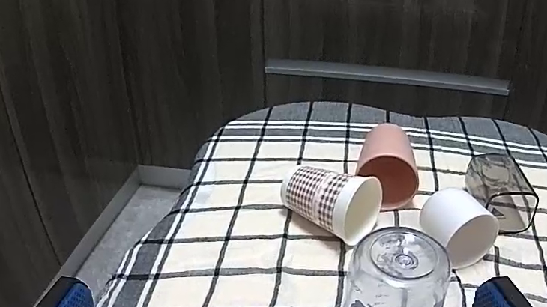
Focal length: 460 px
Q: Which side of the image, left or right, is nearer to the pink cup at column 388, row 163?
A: right
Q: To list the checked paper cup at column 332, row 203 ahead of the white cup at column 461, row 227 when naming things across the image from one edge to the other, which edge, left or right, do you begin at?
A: left
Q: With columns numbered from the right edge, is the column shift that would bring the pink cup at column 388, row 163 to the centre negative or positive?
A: positive
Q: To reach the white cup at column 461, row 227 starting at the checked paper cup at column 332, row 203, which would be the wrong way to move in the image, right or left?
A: left
